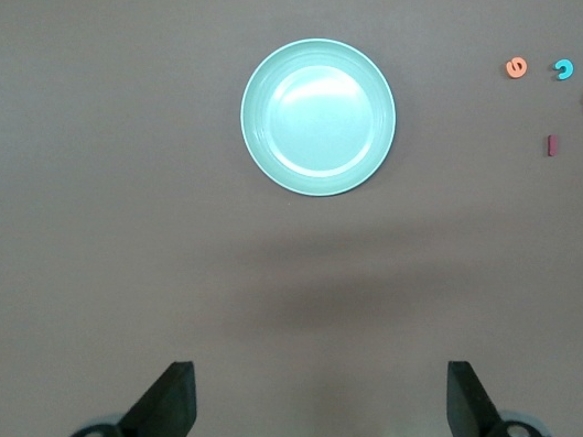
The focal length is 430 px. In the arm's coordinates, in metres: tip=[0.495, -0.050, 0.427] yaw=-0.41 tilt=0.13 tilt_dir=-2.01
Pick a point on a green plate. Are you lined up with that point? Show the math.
Green plate: at (317, 108)
Where the gripper would land: (342, 190)
Gap right in the image ~ -0.030 m
Gap up in the image ~ 0.107 m
Image right, in the arm's axes = (cos(yaw), sin(yaw)) = (cos(-0.41), sin(-0.41)) = (0.917, -0.399)
Image up, in the arm's axes = (-sin(yaw), cos(yaw)) = (0.399, 0.917)
Move = gap right * image right + gap up * image up = -0.030 * (0.917, -0.399) + 0.107 * (0.399, 0.917) = (0.015, 0.110) m
New position = tip + move = (0.495, -0.050) + (0.015, 0.110) = (0.510, 0.060) m
Length of the move = sqrt(0.015**2 + 0.110**2) = 0.111 m
Lined up (within 0.02 m)? 0.111 >= 0.02, so no
